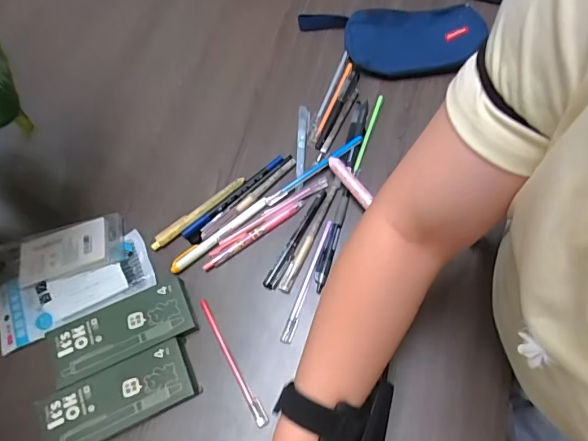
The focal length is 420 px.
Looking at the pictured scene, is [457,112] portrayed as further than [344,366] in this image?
No

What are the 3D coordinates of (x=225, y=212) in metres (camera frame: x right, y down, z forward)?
(-0.081, -0.010, 0.542)

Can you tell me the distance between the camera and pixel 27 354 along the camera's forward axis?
49.5cm

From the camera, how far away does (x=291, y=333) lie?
0.472 m

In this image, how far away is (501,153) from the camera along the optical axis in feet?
0.732

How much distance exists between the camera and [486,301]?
437mm

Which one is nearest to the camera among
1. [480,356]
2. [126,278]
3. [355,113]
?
[480,356]

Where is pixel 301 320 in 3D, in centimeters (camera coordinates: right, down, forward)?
(1.1, 11.4, 47.8)

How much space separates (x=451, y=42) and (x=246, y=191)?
377 millimetres

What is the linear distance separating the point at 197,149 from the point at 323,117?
188 mm

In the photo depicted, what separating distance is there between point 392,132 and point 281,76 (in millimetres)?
248

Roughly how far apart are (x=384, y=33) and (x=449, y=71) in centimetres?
11.4

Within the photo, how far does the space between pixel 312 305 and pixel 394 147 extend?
0.242m

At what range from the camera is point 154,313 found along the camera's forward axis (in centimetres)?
48.8

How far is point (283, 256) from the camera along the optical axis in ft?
1.670

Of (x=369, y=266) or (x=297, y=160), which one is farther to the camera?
(x=297, y=160)

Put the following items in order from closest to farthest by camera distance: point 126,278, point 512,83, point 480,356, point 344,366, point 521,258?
point 512,83 → point 521,258 → point 344,366 → point 480,356 → point 126,278

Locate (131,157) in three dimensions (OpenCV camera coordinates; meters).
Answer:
(-0.212, -0.084, 0.605)

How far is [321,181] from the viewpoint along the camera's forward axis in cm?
54.8

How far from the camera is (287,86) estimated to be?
0.732m

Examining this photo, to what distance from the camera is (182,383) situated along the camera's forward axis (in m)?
0.455

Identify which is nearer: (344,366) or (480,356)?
(344,366)

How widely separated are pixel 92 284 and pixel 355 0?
0.615 meters
